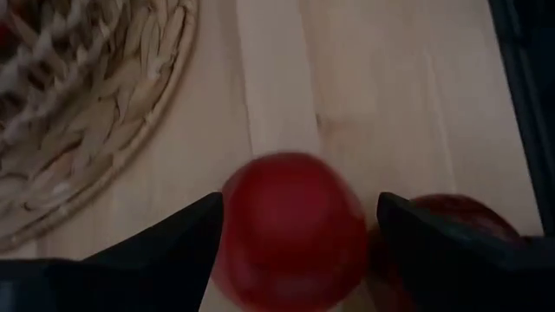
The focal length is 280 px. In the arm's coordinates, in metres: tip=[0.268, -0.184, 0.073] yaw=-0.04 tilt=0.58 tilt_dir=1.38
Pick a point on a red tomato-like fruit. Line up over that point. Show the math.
Red tomato-like fruit: at (293, 233)
Where the gripper would land: (302, 208)
Offset right in the picture ≈ -0.004 m
Offset up in the picture ≈ -0.010 m
Picture right, in the arm's axes = (cos(yaw), sin(yaw)) = (cos(-0.04), sin(-0.04)) = (0.999, -0.040)
Picture up, in the arm's axes = (-sin(yaw), cos(yaw)) = (0.040, 0.999)
Move = offset right × picture right + offset up × picture up = -0.004 × (0.999, -0.040) + (-0.010) × (0.040, 0.999) = (-0.004, -0.010) m
New position = tip + move = (0.268, -0.184) + (-0.004, -0.010) = (0.264, -0.194) m
Length of the move = √((-0.004)² + (-0.010)²) = 0.011 m
Already lined up (within 0.02 m)? 0.011 < 0.02, so yes
